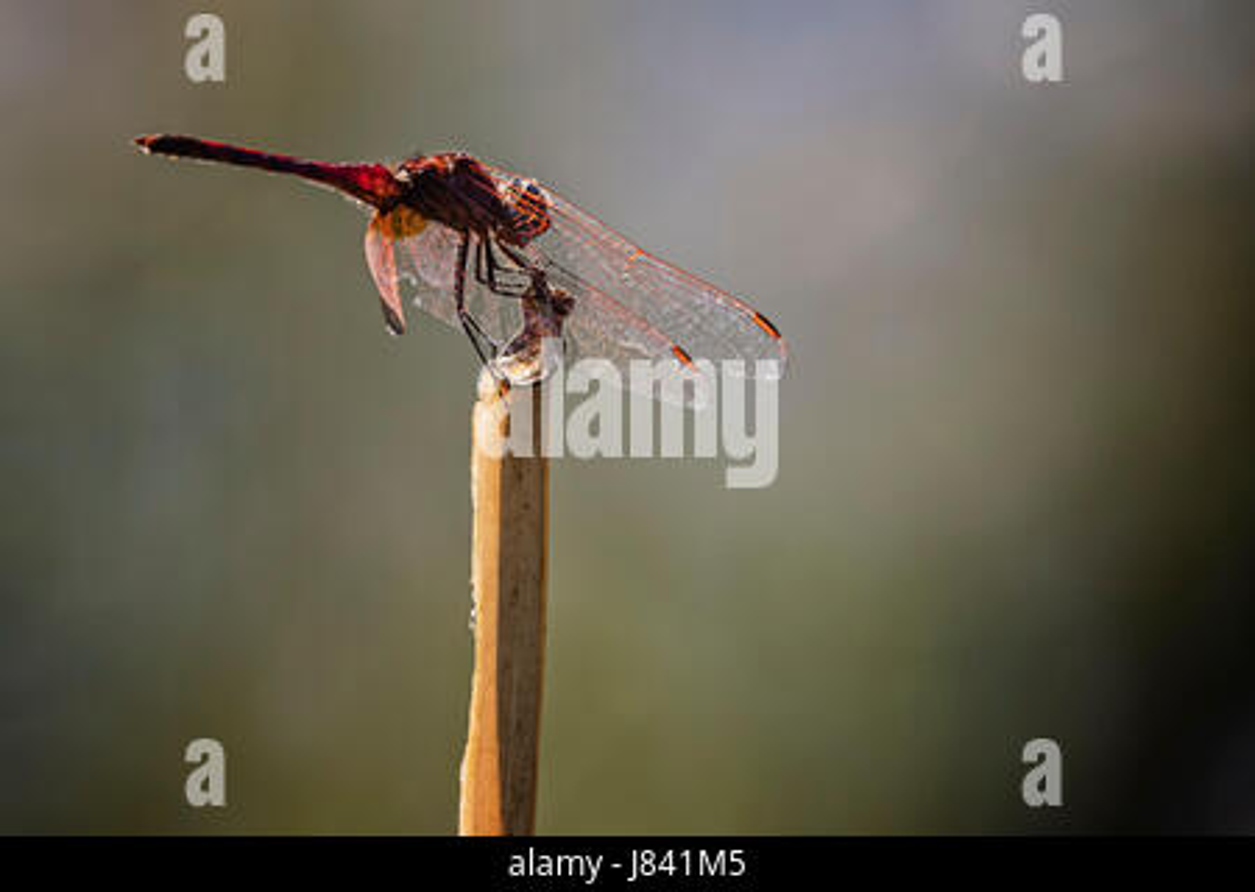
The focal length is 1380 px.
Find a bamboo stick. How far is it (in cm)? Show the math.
Position in the image: (503, 620)
Opposite edges: (503, 832), (514, 391)
Size in the image = √((514 − 503)² + (832 − 391)²) = 441 px
Physical size ≈ 3.4 cm
Depth = focal length × physical size / size in the image = 1380 × 3.4 / 441 = 10.6 cm
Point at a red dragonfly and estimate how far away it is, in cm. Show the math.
Position in the image: (520, 266)
Opposite edges: (140, 137), (782, 360)
Size in the image = √((782 − 140)² + (360 − 137)²) = 680 px
Physical size ≈ 6.4 cm
Depth = focal length × physical size / size in the image = 1380 × 6.4 / 680 = 13.0 cm
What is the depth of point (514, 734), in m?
0.104
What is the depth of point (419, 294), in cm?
13.0
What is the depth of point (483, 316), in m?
0.130
